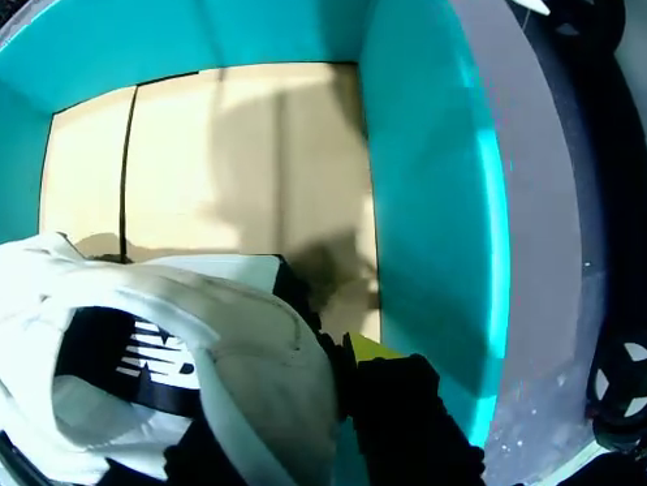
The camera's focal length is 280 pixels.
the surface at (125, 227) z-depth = 0.189 metres
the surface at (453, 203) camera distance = 0.096 metres
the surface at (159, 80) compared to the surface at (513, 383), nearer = the surface at (159, 80)
